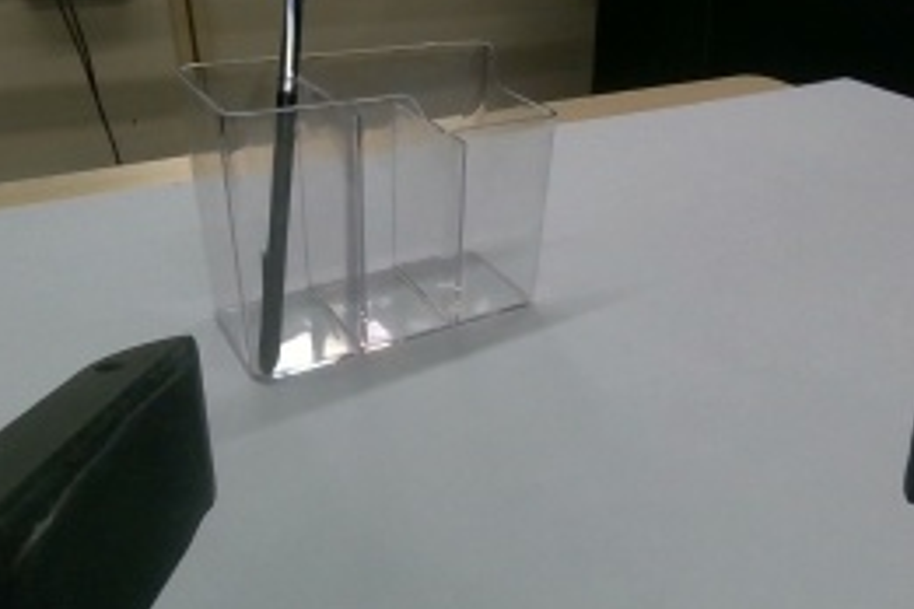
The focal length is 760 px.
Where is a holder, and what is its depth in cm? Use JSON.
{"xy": [425, 141], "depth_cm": 26.3}
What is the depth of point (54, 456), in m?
0.06
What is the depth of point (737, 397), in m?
0.29
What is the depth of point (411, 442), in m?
0.26
